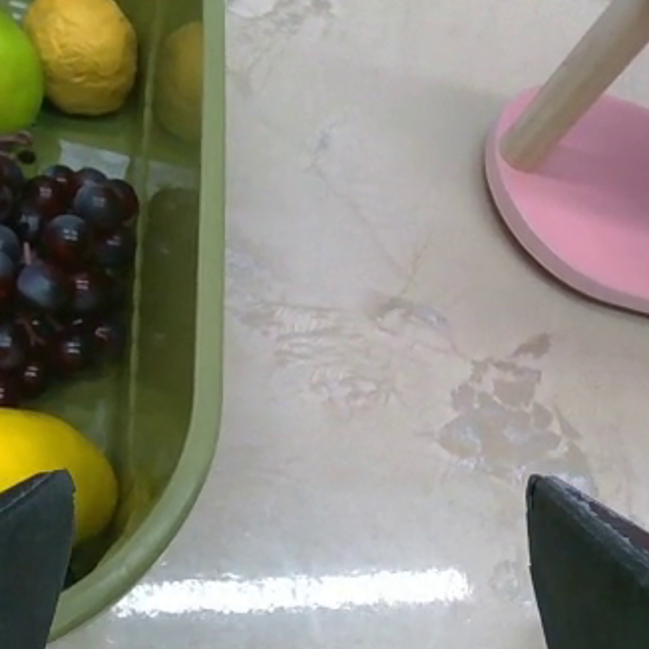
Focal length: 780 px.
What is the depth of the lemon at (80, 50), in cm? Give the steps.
Physical span ≈ 4.9 cm
Opposite edges: (42, 63), (135, 33)
Span in the image = sqrt((135 - 42)^2 + (63 - 33)^2) = 98 px
Depth = focal length * physical span / span in the image = 780 * 4.9 / 98 = 39.0 cm
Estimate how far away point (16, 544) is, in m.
0.121
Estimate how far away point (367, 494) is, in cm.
40.8
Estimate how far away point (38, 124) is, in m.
0.409
